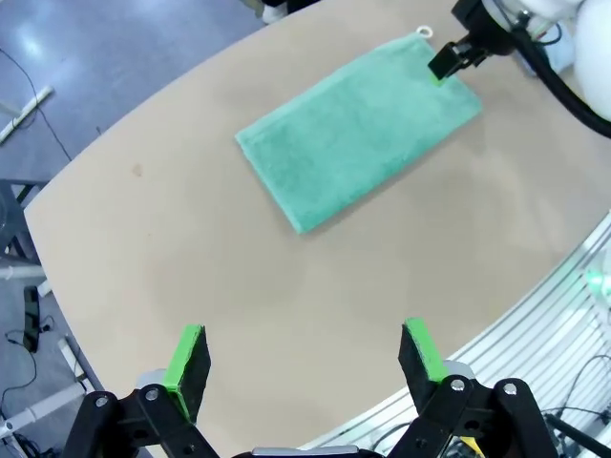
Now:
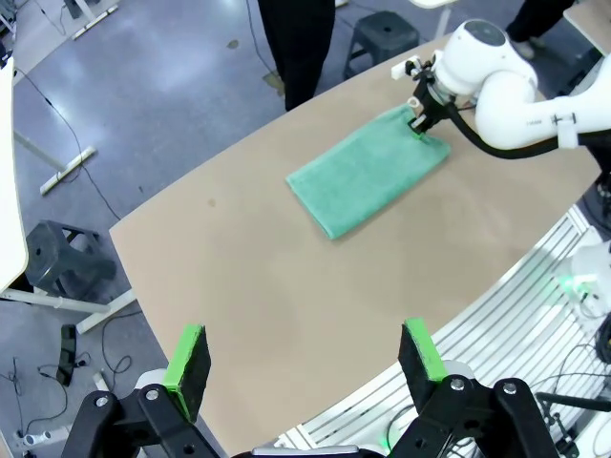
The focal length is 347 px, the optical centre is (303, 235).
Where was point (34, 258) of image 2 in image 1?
out of view
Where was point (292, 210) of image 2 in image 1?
[247, 183]
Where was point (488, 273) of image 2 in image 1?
[517, 284]
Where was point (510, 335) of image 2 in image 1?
[525, 345]
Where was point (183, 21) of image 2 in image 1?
out of view
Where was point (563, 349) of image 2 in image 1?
[580, 360]
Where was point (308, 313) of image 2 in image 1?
[268, 335]
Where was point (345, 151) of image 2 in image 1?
[328, 94]
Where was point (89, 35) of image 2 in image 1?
out of view
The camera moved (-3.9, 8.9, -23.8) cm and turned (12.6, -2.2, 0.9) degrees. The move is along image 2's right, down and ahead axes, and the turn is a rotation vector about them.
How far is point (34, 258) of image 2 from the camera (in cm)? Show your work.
Match in image 1: out of view, so can't triangulate
Estimated depth ≈ 127.5 cm
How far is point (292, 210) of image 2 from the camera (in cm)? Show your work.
Match in image 1: (247, 183)
Lens distortion: small
With the camera's turn undone = (247, 183) rotated by (-12.6, 2.2, -0.9) degrees = (261, 261)
Disparity in y = 261 - 210 = 51 px
Pixels from centre = 261 - 235 = 26 px
Depth = (focal length × move down - pixels from centre × move ahead) / disparity = (347 × 8.9 - 26 × (-23.8)) / 51 = (3088.3 - (-618.8)) / 51 = 3707.1 / 51 = 72.7 cm
